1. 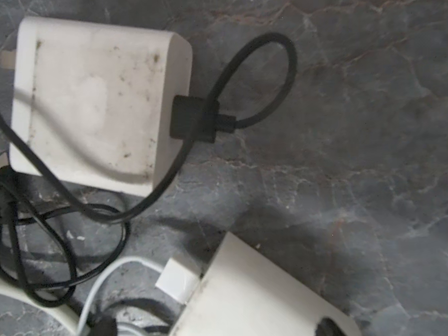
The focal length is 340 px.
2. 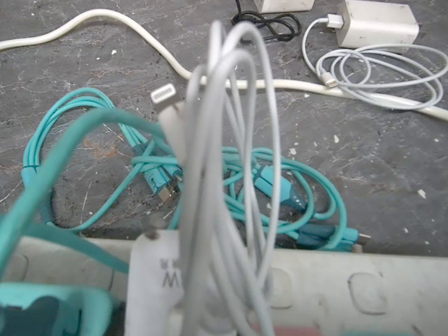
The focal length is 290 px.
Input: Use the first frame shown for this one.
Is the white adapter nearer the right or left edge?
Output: Left
